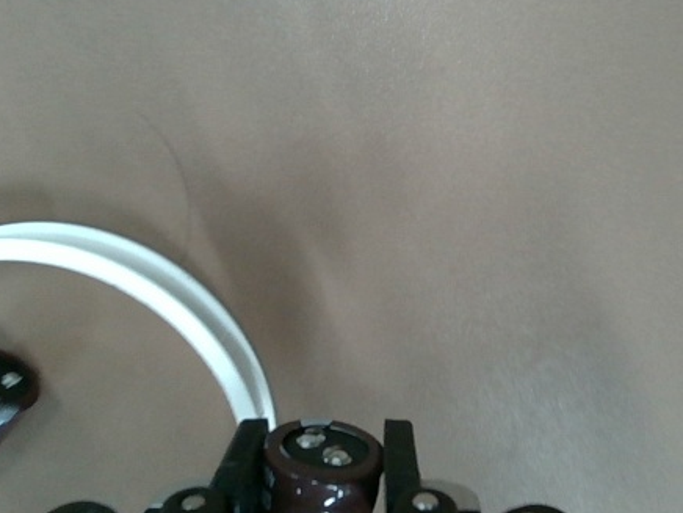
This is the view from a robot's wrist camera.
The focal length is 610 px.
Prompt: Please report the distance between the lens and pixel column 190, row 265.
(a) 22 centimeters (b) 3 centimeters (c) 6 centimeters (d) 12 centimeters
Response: a

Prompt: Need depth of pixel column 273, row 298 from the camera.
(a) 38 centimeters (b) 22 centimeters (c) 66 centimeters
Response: b

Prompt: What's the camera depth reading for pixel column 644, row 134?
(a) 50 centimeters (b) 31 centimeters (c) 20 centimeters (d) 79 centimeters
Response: c

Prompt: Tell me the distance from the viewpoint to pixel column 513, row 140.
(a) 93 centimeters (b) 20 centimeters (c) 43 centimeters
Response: b

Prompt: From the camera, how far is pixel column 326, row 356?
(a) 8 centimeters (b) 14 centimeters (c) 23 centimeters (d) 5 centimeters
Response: c

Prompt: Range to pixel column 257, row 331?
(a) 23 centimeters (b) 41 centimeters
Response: a

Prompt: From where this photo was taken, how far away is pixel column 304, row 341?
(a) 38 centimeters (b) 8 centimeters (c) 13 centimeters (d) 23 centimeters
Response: d

